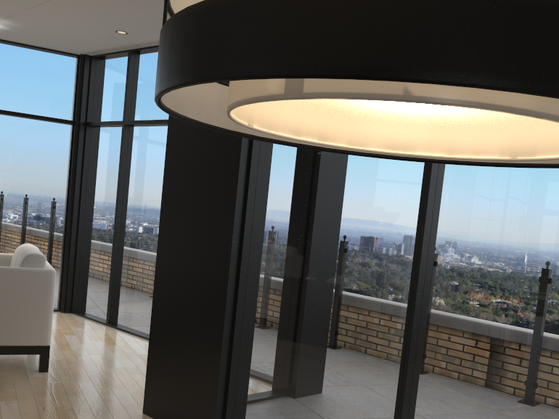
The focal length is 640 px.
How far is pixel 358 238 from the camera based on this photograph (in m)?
3.02

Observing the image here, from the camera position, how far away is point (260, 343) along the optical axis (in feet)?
11.2

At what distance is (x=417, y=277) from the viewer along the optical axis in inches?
107

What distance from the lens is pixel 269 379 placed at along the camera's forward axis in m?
3.34

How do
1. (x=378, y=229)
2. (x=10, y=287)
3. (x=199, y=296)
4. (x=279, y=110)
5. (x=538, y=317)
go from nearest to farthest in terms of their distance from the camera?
(x=279, y=110)
(x=538, y=317)
(x=378, y=229)
(x=199, y=296)
(x=10, y=287)

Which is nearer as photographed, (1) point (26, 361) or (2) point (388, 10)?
(2) point (388, 10)

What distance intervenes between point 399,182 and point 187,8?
2.43m

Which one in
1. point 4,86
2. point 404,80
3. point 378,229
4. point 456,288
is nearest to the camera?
point 404,80

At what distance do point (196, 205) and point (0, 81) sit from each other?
402 cm

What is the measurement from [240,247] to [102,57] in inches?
163

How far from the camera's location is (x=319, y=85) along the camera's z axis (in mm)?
528

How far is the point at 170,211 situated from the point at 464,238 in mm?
1842

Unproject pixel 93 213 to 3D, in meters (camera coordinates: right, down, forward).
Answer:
(-1.96, 0.04, 6.83)

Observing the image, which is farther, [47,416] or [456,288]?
[47,416]

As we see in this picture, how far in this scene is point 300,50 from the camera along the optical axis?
1.49 feet

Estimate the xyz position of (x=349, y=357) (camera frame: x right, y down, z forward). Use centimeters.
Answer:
(33, 71, 300)

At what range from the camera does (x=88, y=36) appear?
20.0 feet

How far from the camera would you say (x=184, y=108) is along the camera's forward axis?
76cm

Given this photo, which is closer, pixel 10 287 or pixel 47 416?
pixel 47 416

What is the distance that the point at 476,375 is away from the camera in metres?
2.56

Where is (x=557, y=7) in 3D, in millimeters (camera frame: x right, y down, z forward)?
(181, -131, 425)

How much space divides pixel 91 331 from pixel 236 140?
3413mm

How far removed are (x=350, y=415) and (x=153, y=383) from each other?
1.40 meters
